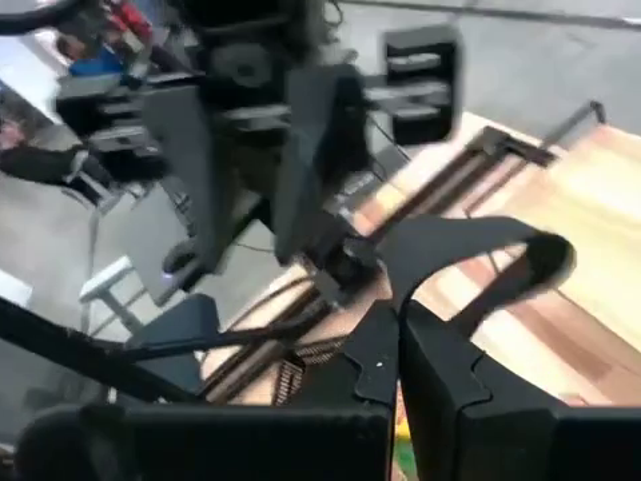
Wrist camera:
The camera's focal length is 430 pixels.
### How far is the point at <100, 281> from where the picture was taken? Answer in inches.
63.6 in.

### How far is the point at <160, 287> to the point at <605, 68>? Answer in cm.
215.4 cm.

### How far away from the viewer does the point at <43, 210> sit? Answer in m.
5.049 m.

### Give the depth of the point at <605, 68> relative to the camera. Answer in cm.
194.9 cm.

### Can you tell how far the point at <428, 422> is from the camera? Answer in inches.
2.9 in.

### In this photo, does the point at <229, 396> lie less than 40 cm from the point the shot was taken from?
Nope.

